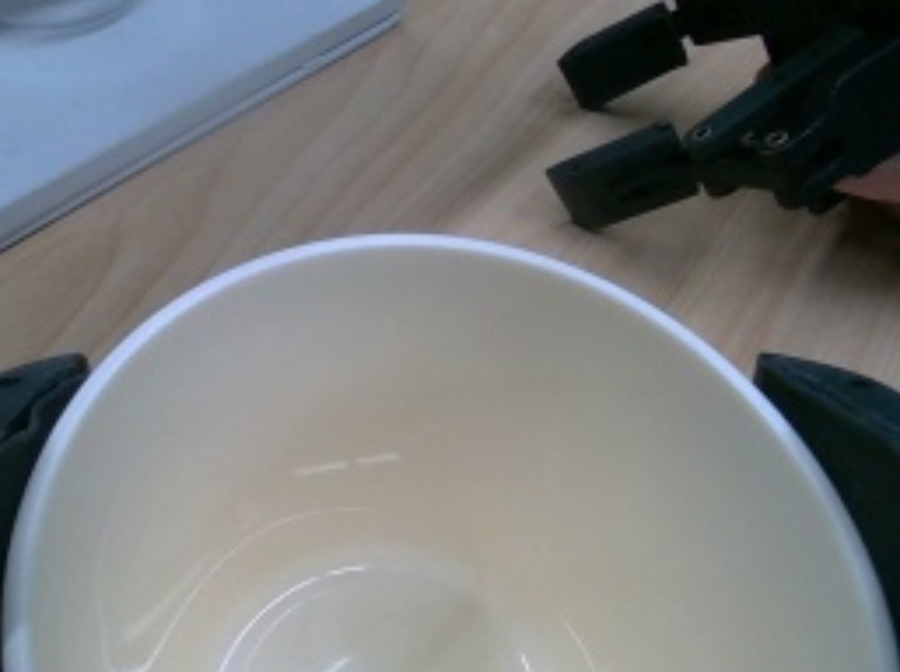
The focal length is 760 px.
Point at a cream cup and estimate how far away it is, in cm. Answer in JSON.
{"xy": [453, 523], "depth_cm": 12.0}
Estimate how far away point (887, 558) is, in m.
0.074
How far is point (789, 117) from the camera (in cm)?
19.7
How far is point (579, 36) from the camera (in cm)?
32.6
